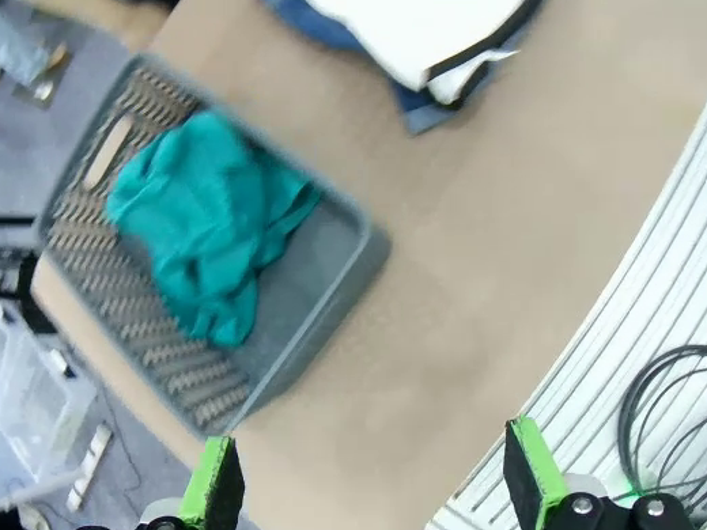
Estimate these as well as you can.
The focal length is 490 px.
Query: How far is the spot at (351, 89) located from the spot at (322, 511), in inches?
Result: Around 17.1 inches.
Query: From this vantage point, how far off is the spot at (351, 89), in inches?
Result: The depth is 18.7 inches.
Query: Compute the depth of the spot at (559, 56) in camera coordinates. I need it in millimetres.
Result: The camera is 416 millimetres from the spot at (559, 56).
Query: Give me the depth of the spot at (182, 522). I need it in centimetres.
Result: Maybe 9.3 centimetres.
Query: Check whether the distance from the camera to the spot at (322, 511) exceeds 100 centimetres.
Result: no
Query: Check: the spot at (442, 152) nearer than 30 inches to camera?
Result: yes
